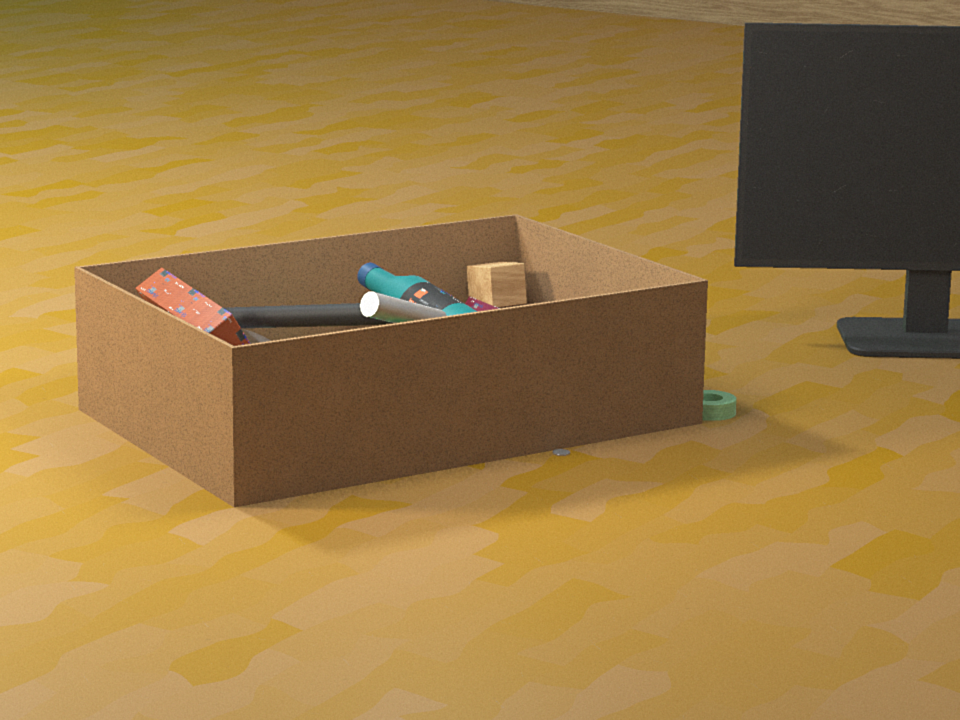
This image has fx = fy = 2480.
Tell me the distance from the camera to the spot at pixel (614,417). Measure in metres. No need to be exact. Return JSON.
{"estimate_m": 2.8}
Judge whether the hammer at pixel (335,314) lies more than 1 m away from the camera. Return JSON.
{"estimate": true}
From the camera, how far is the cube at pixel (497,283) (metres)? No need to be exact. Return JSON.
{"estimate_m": 3.0}
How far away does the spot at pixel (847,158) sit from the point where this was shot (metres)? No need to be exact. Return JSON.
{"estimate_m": 3.2}
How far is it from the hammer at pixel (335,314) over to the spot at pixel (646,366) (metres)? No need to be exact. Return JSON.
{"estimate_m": 0.4}
